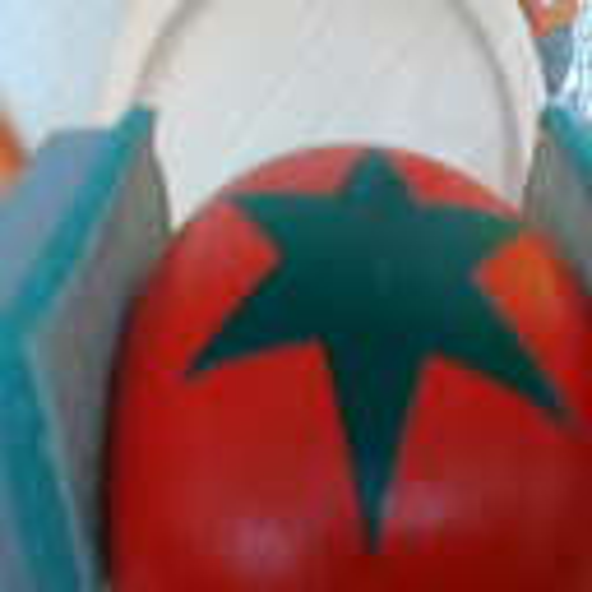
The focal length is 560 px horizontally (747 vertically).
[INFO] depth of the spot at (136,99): 161 mm
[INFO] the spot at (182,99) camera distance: 163 mm
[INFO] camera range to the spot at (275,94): 162 mm
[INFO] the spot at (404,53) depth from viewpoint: 157 mm
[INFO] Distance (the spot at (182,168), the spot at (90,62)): 33 mm
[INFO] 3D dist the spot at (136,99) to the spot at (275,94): 39 mm
